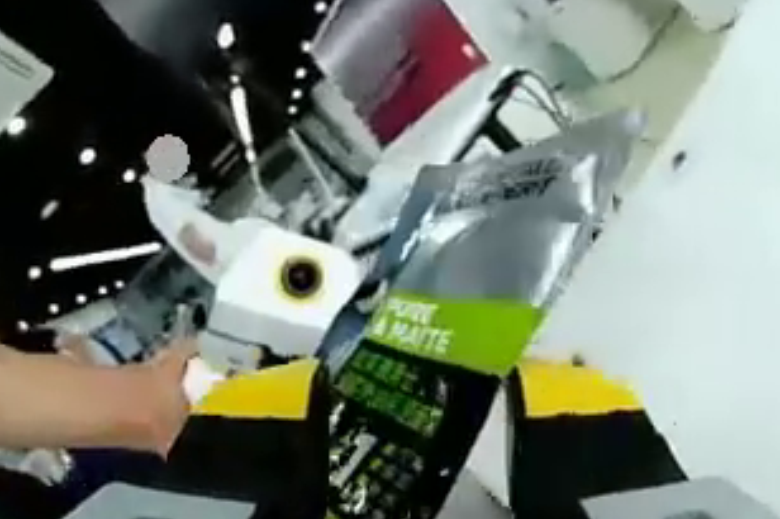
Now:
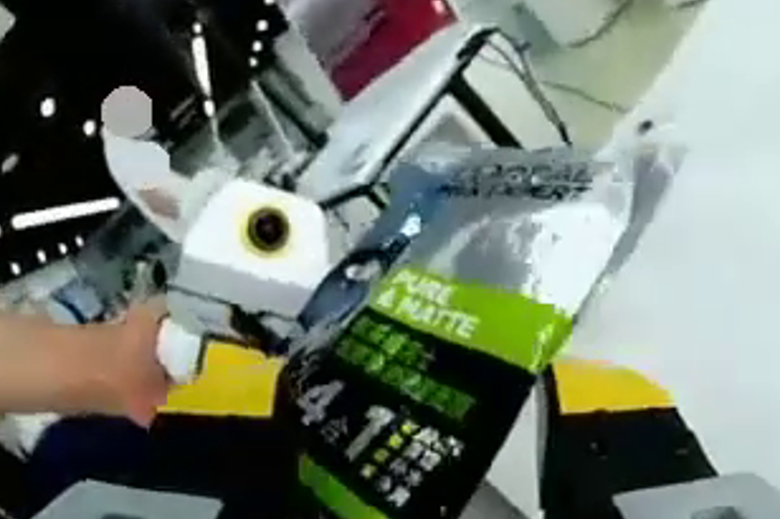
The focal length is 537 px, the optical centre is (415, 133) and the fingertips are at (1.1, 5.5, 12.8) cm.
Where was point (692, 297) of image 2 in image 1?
[717, 326]
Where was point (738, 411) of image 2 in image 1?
[750, 436]
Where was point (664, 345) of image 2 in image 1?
[688, 376]
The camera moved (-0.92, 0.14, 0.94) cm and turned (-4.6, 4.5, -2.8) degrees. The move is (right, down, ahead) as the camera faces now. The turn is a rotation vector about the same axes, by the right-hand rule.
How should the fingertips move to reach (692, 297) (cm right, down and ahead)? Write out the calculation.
Match in image 1: (717, 326)
Lens distortion: too large to triangulate
Estimated depth ≈ 30.2 cm
Right of the camera ≈ 17.9 cm
Down from the camera ≈ 10.6 cm
From the fingertips = (right, down, depth) - fingertips = (17.9, 10.6, 30.2) - (1.1, 5.5, 12.8) = (16.8, 5.1, 17.4) cm
Between the fingers? no
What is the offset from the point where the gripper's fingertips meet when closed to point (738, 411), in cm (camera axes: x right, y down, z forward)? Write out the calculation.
Match in image 1: (750, 436)
Lens distortion: too large to triangulate
Estimated depth ≈ 20.8 cm
Right of the camera ≈ 16.3 cm
Down from the camera ≈ 14.1 cm
From the fingertips = (right, down, depth) - fingertips = (16.3, 14.1, 20.8) - (1.1, 5.5, 12.8) = (15.2, 8.6, 8.0) cm
Between the fingers? no
